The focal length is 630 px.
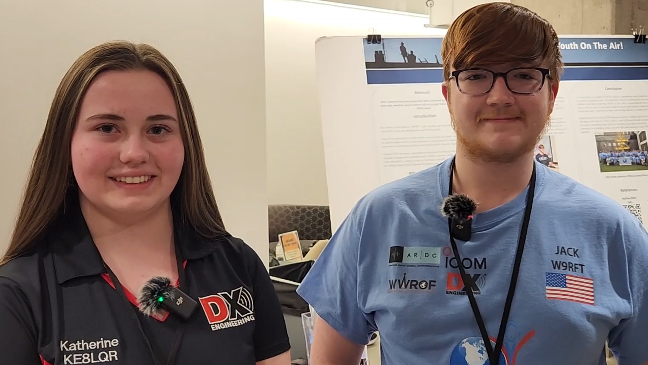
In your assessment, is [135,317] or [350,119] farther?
[350,119]

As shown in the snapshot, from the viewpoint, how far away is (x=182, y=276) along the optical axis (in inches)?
48.8

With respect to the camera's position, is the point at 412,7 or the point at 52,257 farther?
the point at 412,7

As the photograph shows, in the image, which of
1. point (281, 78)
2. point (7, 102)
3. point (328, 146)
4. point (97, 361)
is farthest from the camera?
point (281, 78)

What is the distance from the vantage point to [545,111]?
4.12 feet

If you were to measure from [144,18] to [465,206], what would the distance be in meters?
2.52

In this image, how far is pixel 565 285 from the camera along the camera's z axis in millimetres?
1187

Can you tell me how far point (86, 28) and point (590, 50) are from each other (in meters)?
2.29

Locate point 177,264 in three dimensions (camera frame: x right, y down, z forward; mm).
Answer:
(-290, 162, 1262)

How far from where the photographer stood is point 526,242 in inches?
48.3

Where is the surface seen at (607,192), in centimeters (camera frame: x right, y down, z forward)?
(104, 4, 230)

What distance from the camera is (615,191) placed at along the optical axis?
230 cm

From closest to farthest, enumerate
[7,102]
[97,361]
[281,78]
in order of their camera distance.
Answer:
[97,361], [7,102], [281,78]

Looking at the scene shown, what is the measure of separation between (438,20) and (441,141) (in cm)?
495

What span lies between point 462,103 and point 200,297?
639 mm

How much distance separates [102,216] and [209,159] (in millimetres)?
2324

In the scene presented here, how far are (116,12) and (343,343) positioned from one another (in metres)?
2.41

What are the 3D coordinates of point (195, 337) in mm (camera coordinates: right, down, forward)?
(-236, 285, 1180)

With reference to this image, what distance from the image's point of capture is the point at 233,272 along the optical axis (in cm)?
129

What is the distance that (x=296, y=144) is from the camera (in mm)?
6627

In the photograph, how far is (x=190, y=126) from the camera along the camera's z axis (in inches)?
50.7

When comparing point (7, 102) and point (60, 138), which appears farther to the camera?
point (7, 102)

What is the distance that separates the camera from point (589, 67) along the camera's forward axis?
2350mm
